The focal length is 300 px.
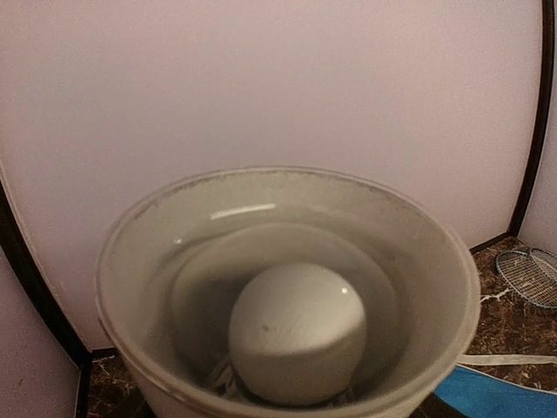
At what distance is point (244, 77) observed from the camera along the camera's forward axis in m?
0.364

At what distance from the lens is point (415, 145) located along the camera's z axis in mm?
493

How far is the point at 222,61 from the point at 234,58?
0.016 m

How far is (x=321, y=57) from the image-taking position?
1.247 ft

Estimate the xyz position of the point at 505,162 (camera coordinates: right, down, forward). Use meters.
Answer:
(0.610, -0.124, 0.606)

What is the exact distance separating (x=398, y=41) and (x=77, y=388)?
0.833m

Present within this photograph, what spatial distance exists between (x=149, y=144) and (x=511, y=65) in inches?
30.62

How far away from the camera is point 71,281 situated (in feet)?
1.332

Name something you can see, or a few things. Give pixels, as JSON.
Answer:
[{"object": "white shuttlecock", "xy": [296, 331]}, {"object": "tube", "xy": [418, 261]}]

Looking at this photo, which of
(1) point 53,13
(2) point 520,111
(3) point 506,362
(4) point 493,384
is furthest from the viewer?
(2) point 520,111

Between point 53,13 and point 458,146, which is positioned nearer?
point 53,13

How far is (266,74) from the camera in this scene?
0.371 meters

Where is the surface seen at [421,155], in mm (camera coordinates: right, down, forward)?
(282, -102, 506)

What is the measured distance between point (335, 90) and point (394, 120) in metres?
0.127

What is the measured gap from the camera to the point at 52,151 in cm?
32.3

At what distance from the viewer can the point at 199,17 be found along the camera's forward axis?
314mm

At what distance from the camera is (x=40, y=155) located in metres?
0.319

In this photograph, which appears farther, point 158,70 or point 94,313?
point 94,313
